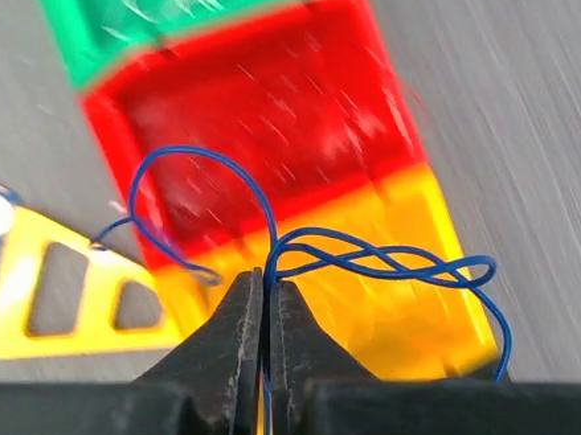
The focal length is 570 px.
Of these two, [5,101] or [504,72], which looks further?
[504,72]

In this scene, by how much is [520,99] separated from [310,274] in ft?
0.708

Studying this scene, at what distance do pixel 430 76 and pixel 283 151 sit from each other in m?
0.128

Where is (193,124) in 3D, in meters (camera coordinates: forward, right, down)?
(0.393, -0.067, -0.064)

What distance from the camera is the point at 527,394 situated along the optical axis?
3.5 centimetres

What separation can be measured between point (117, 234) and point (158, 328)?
0.069 metres

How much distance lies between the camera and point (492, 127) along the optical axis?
443mm

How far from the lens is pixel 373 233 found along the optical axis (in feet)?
1.127

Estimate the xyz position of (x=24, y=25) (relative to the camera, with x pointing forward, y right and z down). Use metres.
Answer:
(0.376, -0.177, -0.128)

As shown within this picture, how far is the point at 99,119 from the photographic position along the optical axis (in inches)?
13.60

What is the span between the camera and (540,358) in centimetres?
44.7

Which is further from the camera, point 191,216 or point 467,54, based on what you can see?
point 467,54

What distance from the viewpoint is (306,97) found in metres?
0.409

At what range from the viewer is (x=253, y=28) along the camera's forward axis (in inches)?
12.88

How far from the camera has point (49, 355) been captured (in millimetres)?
362

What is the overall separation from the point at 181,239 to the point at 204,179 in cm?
5.7

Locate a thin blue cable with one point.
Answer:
(373, 255)

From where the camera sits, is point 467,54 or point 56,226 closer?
point 56,226
